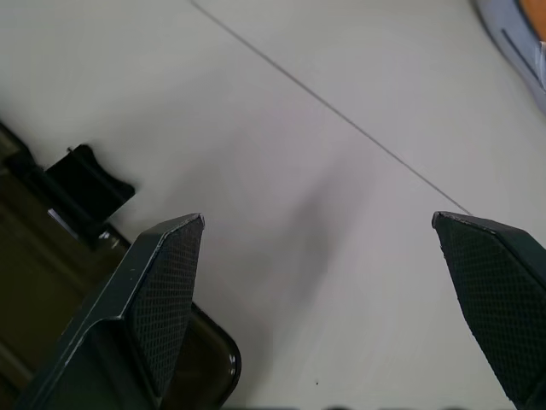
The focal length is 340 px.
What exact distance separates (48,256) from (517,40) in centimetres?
39.3

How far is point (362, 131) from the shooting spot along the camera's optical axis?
21.9 cm

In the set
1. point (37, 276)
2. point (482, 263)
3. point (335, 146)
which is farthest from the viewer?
point (335, 146)

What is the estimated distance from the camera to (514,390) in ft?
0.222

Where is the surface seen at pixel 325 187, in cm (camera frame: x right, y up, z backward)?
(2.9, 0.9, -18.6)

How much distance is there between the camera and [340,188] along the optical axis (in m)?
0.190

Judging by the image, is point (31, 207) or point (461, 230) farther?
point (31, 207)

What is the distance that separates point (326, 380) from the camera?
14.3cm

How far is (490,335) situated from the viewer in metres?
0.075

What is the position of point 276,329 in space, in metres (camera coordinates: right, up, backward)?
(0.002, -0.053, -0.144)

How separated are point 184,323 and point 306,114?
0.154m

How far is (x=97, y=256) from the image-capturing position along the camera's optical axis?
13.0cm

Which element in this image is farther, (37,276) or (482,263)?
(37,276)

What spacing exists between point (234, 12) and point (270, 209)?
14.3 cm

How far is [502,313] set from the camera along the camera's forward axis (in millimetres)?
71

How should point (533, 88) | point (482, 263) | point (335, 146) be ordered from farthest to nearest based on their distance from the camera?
point (533, 88), point (335, 146), point (482, 263)

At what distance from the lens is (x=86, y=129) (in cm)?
15.1

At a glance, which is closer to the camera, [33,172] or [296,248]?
[33,172]

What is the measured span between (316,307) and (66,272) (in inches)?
4.10

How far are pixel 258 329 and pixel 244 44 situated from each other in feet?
0.557

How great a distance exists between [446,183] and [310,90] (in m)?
0.110

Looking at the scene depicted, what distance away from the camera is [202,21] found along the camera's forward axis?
0.209 meters

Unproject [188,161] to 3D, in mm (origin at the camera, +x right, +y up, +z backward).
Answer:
(-40, 21, -163)
